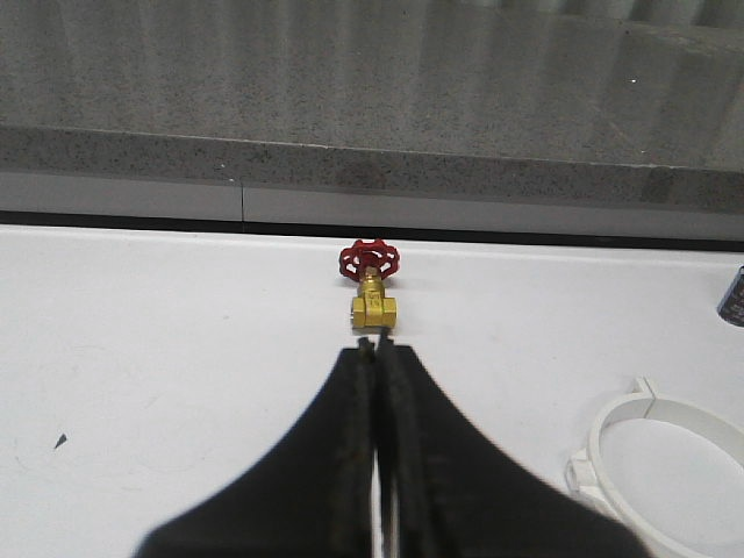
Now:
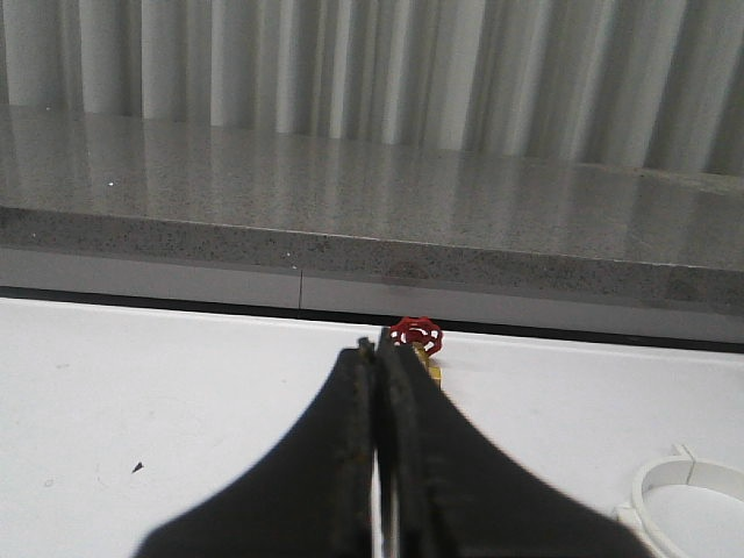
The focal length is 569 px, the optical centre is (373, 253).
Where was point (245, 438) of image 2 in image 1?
[182, 395]
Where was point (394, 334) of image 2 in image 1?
[347, 258]
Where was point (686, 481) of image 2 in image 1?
[644, 416]
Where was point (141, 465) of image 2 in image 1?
[64, 438]
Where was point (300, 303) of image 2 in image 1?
[240, 216]
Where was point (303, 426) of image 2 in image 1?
on the gripper
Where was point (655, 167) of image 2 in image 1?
[641, 20]
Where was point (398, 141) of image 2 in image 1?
out of view
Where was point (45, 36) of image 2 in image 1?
out of view
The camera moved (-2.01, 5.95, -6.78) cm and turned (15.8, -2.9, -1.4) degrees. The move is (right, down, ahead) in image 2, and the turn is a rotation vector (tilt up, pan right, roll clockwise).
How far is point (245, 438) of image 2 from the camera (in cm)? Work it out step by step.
Match in image 1: (182, 395)
Lens distortion: small
With the camera's turn undone = (182, 395) rotated by (-15.8, 2.9, 1.4) degrees = (188, 570)
Parallax in y = 570 - 438 = 132 px
Pixels from centre = 570 - 253 = 317 px
Depth = (focal length * move down - pixels from centre * move ahead) / parallax = (569 * 5.95 - 317 * (-6.78)) / 132 = (3385.55 - (-2149.26)) / 132 = 5534.81 / 132 = 41.9 cm
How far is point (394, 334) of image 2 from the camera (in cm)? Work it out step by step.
Match in image 1: (347, 258)
Lens distortion: small
With the camera's turn undone = (347, 258) rotated by (-15.8, 2.9, 1.4) degrees = (373, 419)
Parallax in y = 419 - 334 = 85 px
Pixels from centre = 419 - 253 = 166 px
Depth = (focal length * move down - pixels from centre * move ahead) / parallax = (569 * 5.95 - 166 * (-6.78)) / 85 = (3385.55 - (-1125.48)) / 85 = 4511.03 / 85 = 53.1 cm
